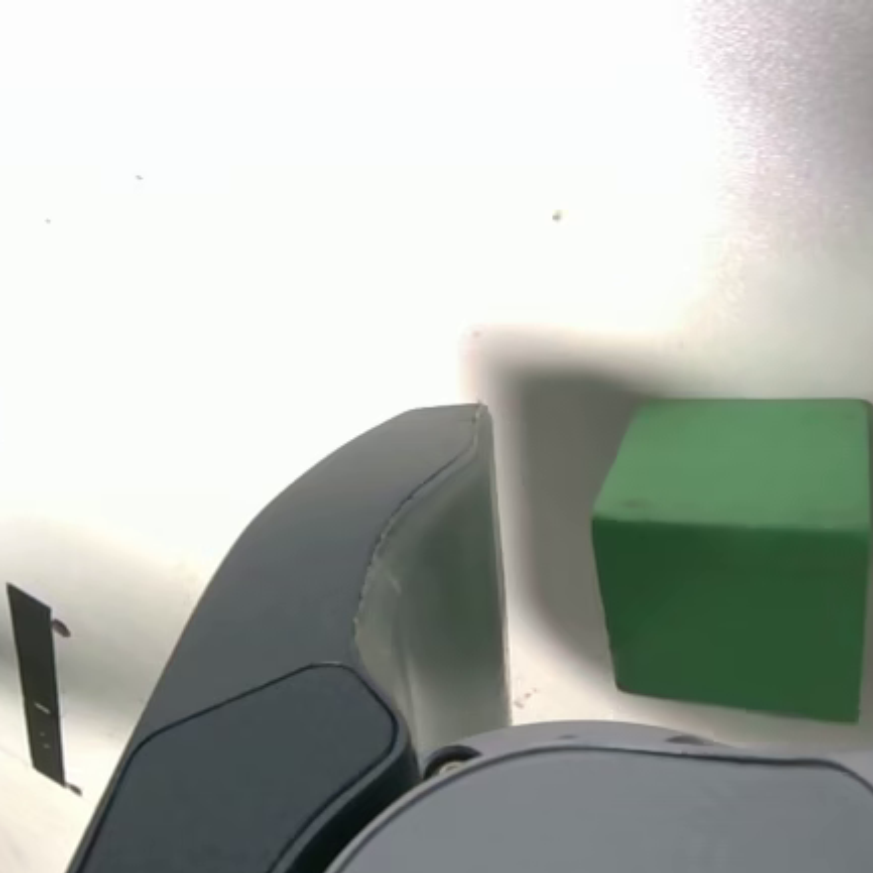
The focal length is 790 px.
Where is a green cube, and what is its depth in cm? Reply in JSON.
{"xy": [732, 509], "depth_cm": 11.9}
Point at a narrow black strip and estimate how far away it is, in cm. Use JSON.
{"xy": [33, 634], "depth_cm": 30.7}
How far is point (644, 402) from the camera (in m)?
0.155
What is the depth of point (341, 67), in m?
0.141
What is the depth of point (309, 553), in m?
0.089
